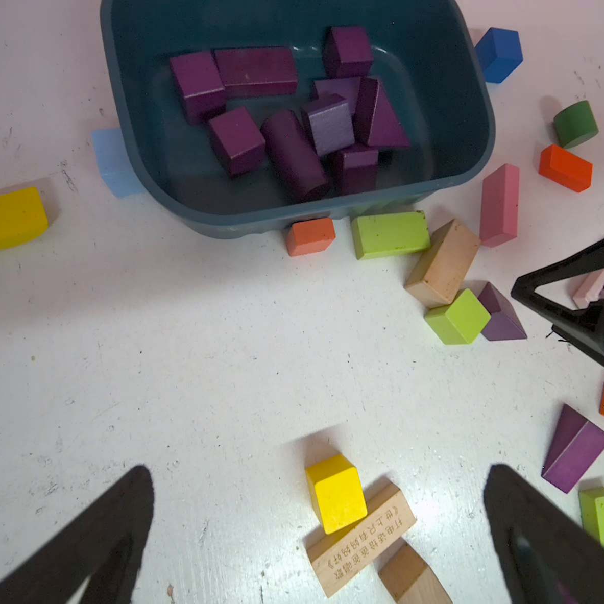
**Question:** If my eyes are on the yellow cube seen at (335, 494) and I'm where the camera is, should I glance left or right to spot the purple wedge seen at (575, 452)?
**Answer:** right

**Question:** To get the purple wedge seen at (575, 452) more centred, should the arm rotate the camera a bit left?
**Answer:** no

